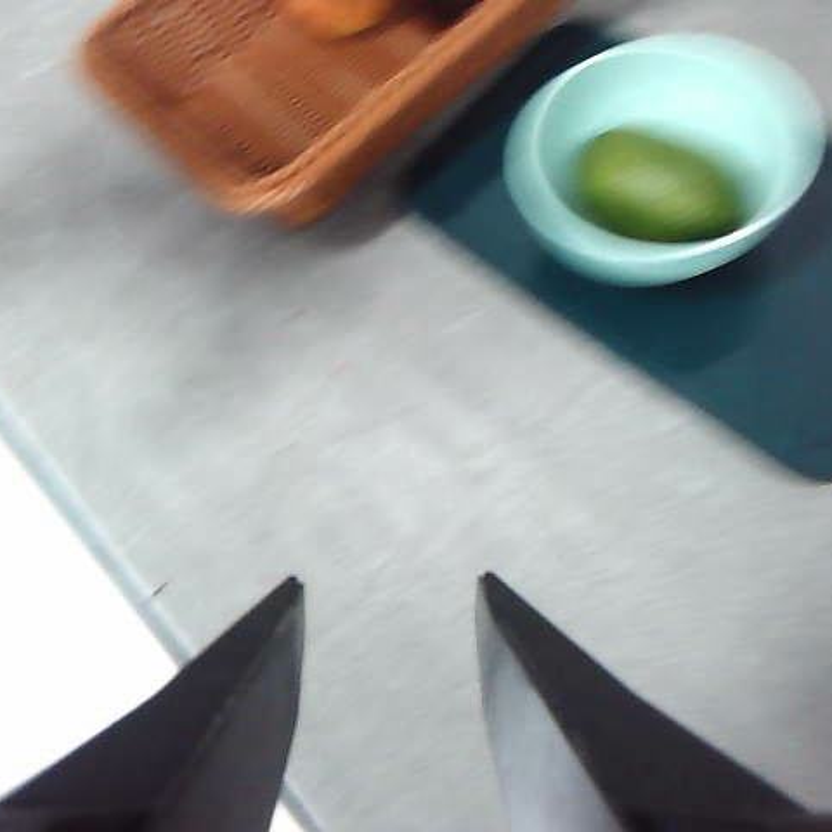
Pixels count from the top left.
The approach-axis offset between the TCP and the avocado near (647,189) is 0.25 m.
From the fingertips, the distance to the teal bowl near (709,94) comes to 0.34 m.
To aim directly at the avocado near (647,189), the end effector must shift, in its own camera frame, up.
Lining my fingers up with the avocado near (647,189) takes a sideways move of 0.11 m to the right.
